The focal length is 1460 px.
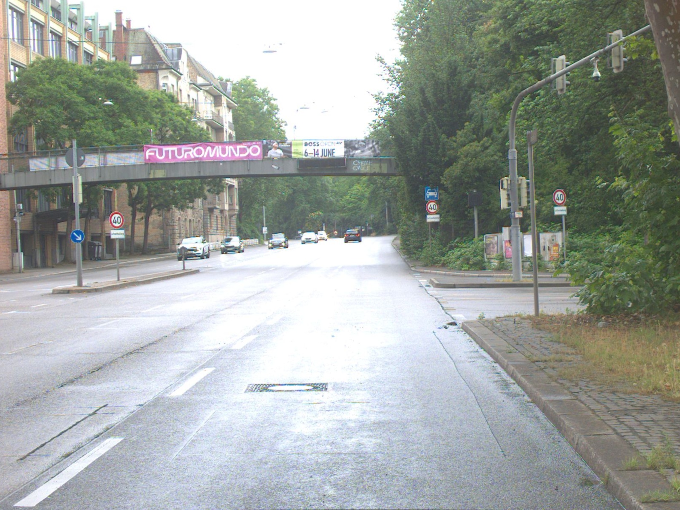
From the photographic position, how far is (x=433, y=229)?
70.7 metres

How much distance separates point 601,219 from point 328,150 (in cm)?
2046

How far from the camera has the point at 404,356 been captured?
1825 cm

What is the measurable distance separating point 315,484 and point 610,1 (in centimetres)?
4776

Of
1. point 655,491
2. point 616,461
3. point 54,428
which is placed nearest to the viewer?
point 655,491

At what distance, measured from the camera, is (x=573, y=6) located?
55064mm

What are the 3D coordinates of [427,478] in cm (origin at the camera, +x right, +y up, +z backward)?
(55, -140, -915)

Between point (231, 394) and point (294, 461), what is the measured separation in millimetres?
4454

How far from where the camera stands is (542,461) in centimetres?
968

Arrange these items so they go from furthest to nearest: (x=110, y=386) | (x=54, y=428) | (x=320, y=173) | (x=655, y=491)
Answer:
(x=320, y=173) > (x=110, y=386) > (x=54, y=428) > (x=655, y=491)

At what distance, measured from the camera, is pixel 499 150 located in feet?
205

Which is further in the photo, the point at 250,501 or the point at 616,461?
the point at 616,461

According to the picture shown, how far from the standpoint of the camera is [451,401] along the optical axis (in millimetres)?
13230

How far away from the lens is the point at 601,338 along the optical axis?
18.7 metres

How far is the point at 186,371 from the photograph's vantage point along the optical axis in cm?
1690

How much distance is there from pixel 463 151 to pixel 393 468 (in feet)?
174

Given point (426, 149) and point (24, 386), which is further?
point (426, 149)

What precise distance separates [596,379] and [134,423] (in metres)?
4.31

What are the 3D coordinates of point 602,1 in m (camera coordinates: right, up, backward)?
(9.92, 9.52, -54.86)

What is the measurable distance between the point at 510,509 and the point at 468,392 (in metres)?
5.77

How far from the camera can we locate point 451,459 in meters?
9.94

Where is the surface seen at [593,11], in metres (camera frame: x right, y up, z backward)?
(9.60, 9.17, -55.05)

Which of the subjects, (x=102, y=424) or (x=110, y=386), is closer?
(x=102, y=424)
